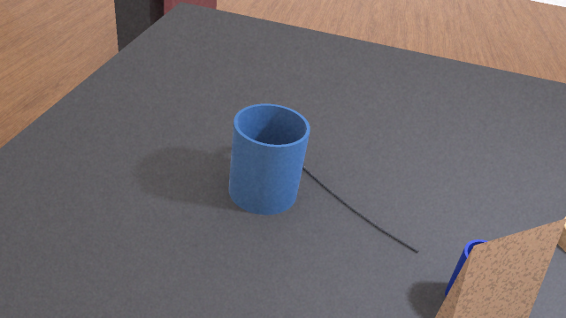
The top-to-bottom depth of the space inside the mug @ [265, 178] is 9.2 centimetres.
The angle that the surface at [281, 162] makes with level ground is 90°.
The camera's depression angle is 37°.
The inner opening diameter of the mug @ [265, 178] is 7.7 centimetres.
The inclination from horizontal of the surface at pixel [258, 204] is 89°.
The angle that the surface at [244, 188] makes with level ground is 90°.
